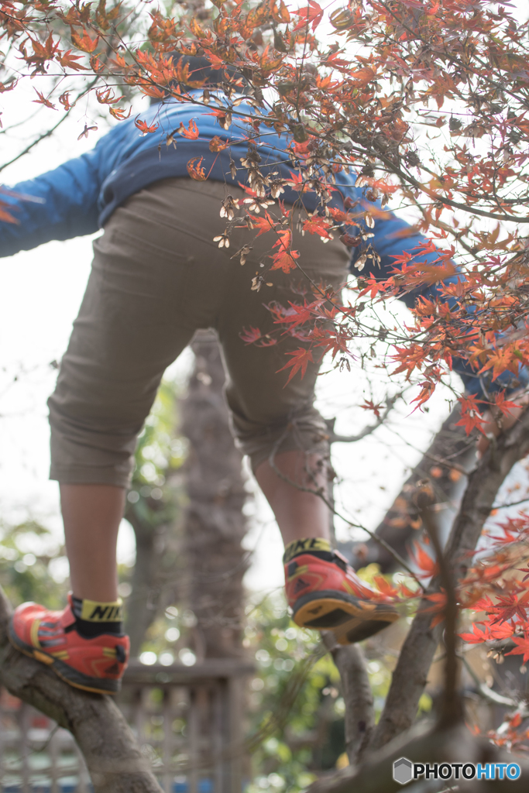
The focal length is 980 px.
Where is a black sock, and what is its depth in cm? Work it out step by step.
Pixel: (97, 617)
Opposite edges: (73, 613), (122, 622)
Size in pixels = sqrt((122 - 73)^2 + (622 - 613)^2) = 50 px
Actual size: about 8.3 cm
Distance from the camera = focal length * actual size / size in pixels = 980 * 8.3 / 50 = 162.7 cm
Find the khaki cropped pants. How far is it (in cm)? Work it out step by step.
Pixel: (160, 324)
Opposite edges: (60, 481), (262, 235)
Size in pixels = sqrt((262 - 60)^2 + (481 - 235)^2) = 318 px
Actual size: about 49.3 cm
Distance from the camera = focal length * actual size / size in pixels = 980 * 49.3 / 318 = 151.9 cm
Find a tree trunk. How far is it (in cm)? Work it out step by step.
Pixel: (212, 509)
Opposite edges: (205, 331), (220, 657)
Size in pixels = sqrt((220 - 205)^2 + (657 - 331)^2) = 326 px
Actual size: about 136.2 cm
Distance from the camera = focal length * actual size / size in pixels = 980 * 136.2 / 326 = 409.4 cm
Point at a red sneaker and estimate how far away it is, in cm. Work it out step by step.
Pixel: (70, 649)
Opposite edges: (12, 617), (122, 675)
Size in pixels = sqrt((122 - 12)^2 + (675 - 617)^2) = 124 px
Actual size: about 20.8 cm
Distance from the camera = focal length * actual size / size in pixels = 980 * 20.8 / 124 = 164.4 cm
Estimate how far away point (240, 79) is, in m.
1.27
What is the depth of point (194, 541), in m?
4.07
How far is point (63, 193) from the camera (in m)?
1.63
